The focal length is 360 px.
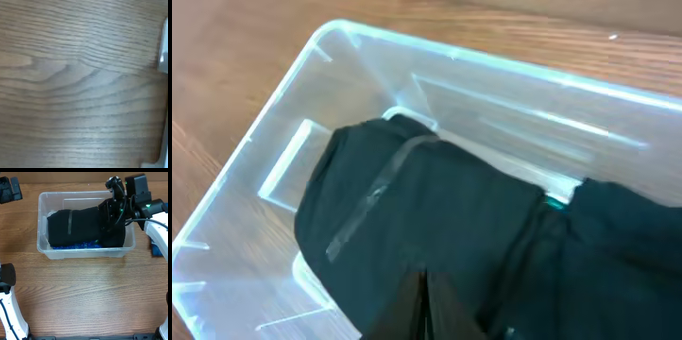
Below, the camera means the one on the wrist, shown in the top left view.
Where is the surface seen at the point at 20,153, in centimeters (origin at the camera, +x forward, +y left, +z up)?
(38.4, 6.6, -7.2)

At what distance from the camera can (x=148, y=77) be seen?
0.39 m

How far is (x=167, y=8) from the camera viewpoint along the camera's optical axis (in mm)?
389

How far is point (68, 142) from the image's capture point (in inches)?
15.23

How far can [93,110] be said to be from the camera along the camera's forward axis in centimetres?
38.7

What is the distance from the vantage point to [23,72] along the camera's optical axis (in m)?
0.38

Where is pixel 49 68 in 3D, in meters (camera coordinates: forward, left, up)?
(0.384, 0.035, 0.017)

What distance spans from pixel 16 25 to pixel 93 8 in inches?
3.30

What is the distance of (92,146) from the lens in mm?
388

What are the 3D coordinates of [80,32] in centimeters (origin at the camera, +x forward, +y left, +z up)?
(38.5, 0.3, 5.6)

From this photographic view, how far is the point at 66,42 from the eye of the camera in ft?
1.26

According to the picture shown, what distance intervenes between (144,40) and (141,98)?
0.210ft

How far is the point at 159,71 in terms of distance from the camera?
0.39 metres

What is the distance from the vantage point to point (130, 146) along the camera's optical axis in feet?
1.28
